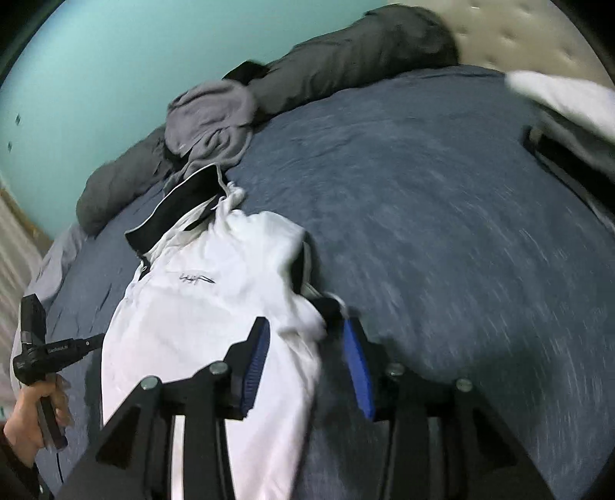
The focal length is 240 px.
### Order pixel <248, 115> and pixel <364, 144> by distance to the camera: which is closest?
Pixel <364, 144>

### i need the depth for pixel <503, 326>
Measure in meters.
0.109 m

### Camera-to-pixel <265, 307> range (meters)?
0.184 m

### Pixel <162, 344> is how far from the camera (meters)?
0.204 m

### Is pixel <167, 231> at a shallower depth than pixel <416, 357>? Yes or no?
No

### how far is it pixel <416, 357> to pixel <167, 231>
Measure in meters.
0.412 m

